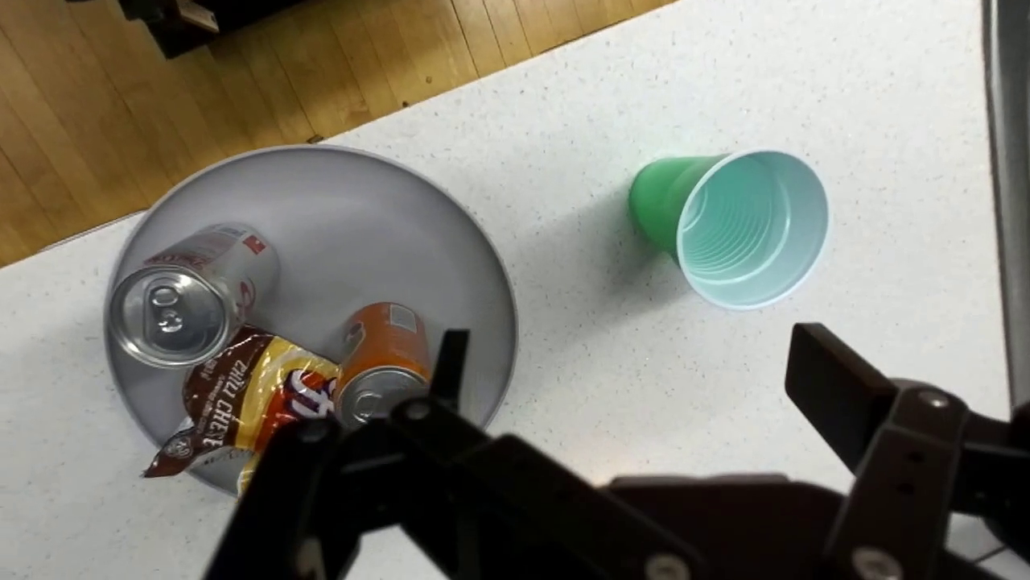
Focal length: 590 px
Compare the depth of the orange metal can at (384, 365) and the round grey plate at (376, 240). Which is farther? round grey plate
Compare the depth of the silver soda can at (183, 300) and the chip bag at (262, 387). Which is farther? chip bag
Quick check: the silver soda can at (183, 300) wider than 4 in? No
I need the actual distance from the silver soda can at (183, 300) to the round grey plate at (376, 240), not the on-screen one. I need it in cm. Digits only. 13.6
